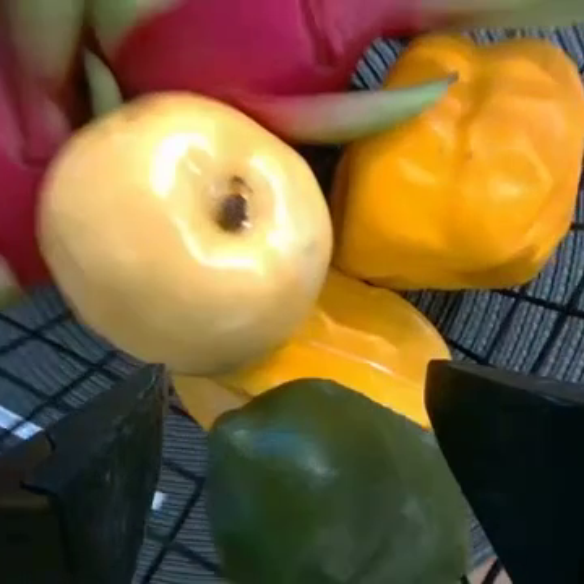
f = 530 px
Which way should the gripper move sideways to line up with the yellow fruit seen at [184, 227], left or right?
left
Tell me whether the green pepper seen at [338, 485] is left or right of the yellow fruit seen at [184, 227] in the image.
right
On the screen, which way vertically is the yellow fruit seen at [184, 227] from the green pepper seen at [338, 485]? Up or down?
up
